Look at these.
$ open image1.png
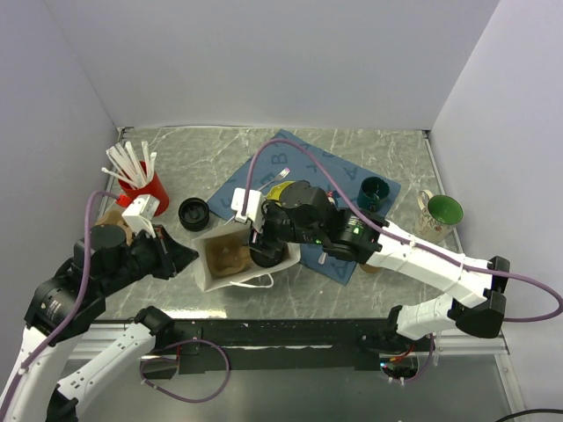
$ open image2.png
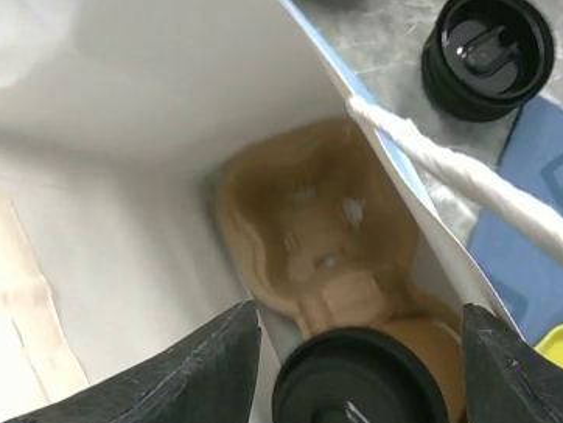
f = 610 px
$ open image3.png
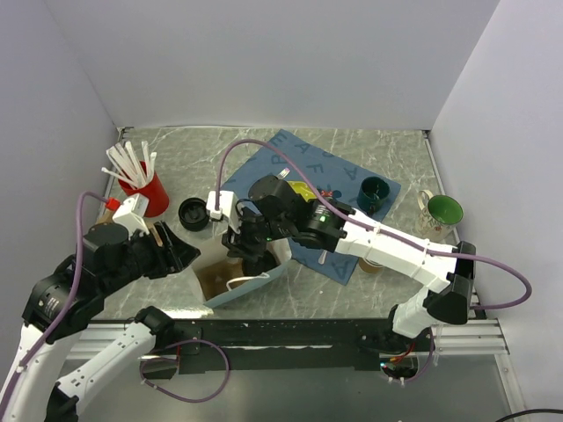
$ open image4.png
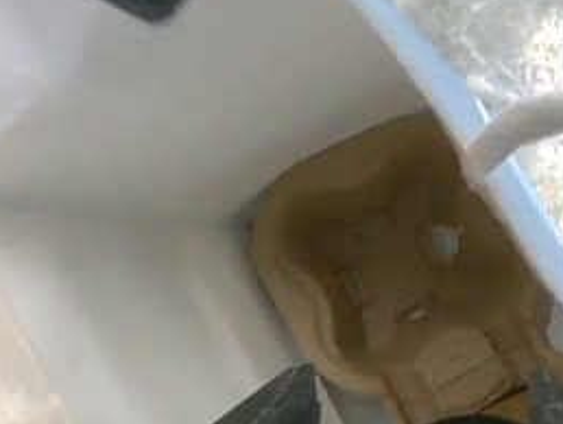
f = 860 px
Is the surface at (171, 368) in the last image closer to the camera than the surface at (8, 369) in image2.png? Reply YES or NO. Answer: NO
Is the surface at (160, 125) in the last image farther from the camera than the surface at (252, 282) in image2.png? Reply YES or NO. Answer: NO
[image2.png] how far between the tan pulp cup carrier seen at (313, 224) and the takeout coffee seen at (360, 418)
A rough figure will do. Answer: 124 mm
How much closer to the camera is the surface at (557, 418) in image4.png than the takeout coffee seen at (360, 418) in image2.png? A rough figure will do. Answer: 149 mm
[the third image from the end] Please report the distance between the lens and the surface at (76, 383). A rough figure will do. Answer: 200 mm
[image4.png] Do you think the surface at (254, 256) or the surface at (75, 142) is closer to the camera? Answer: The surface at (75, 142)
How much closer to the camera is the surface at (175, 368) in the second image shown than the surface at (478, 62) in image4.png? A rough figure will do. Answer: 316 mm
